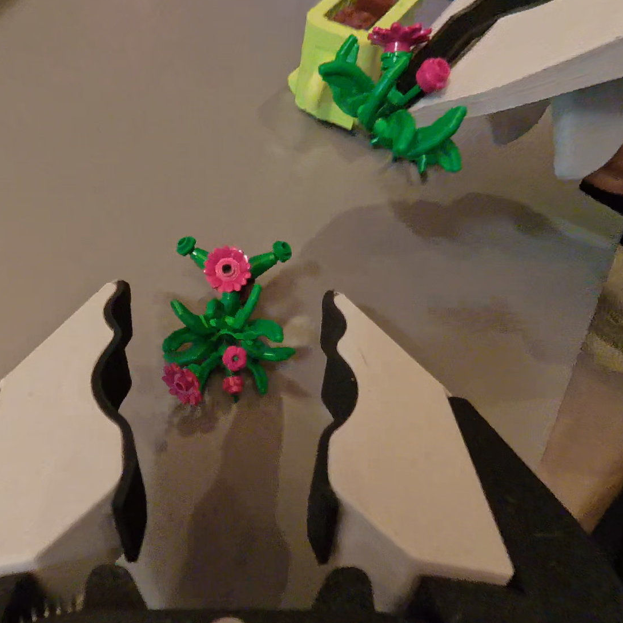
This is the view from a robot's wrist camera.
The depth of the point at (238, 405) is 16cm.
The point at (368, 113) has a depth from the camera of 12cm.
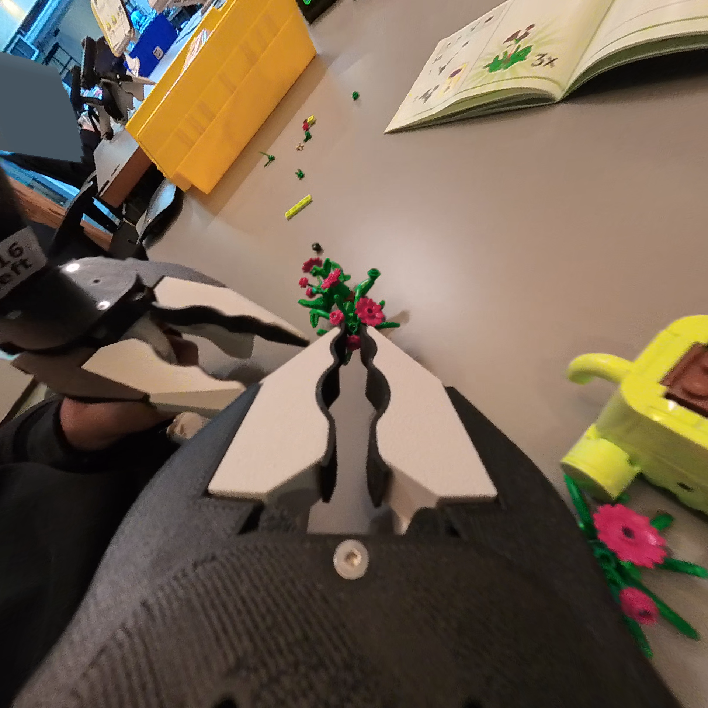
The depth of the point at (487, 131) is 20cm.
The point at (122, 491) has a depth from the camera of 22cm.
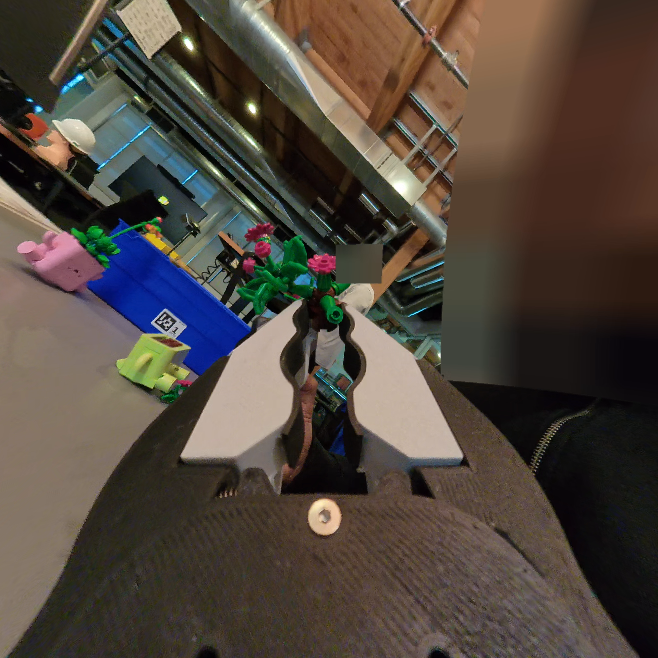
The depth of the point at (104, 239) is 32cm.
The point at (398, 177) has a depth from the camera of 265cm.
